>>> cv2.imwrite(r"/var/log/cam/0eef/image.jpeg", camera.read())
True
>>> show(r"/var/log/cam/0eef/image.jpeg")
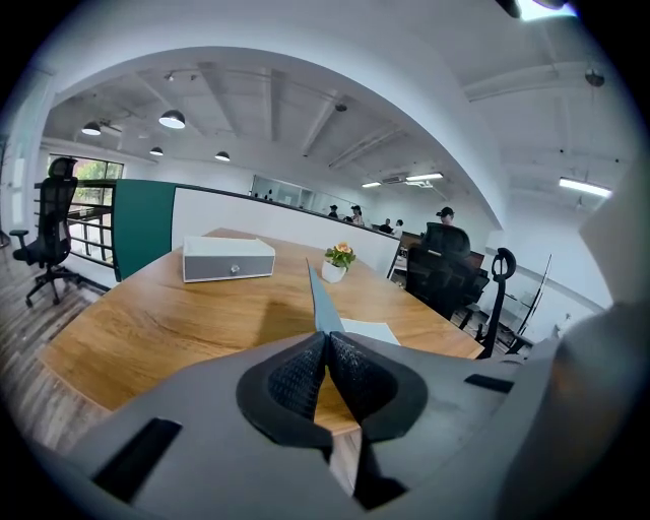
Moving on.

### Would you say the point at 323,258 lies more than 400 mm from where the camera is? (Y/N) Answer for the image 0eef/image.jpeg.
Y

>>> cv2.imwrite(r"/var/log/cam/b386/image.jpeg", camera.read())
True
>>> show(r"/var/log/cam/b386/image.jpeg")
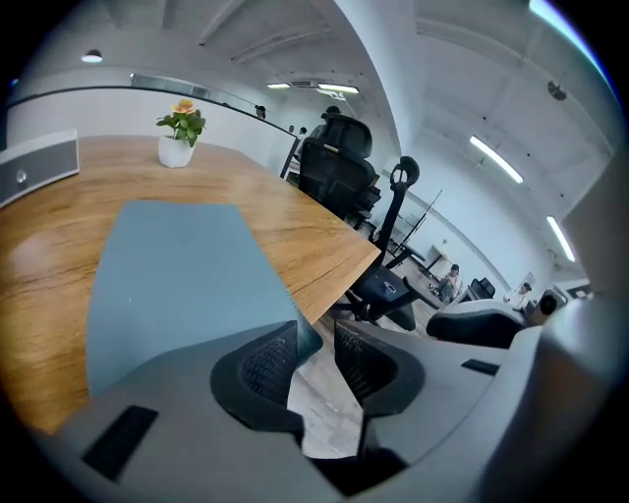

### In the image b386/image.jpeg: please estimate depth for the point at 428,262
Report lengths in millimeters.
The image puts the point at 428,262 at a depth of 3513 mm.

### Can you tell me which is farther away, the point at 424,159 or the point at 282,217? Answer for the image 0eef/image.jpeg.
Checking the point at 424,159 against the point at 282,217, the farther from the camera turns out to be the point at 424,159.

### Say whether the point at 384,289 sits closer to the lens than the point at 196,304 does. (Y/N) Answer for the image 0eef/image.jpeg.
N

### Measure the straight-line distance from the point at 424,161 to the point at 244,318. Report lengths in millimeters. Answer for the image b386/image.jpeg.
A string stretched from the point at 424,161 to the point at 244,318 would measure 4654 mm.

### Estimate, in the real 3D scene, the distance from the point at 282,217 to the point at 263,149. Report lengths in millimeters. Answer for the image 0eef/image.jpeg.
The point at 282,217 and the point at 263,149 are 5461 mm apart.

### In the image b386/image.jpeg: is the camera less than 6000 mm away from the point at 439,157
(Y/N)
Y

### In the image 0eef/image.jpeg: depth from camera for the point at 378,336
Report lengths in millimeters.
Along the camera's viewing axis, the point at 378,336 is 310 mm out.

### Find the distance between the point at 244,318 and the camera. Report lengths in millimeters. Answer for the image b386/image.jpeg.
The point at 244,318 has a depth from the camera of 104 mm.

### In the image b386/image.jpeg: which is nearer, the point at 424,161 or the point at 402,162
Comparing the point at 424,161 and the point at 402,162, the smaller distance from the camera belongs to the point at 402,162.

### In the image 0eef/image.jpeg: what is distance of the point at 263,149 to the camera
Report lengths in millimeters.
The estimated depth of the point at 263,149 from the camera is 4609 mm.

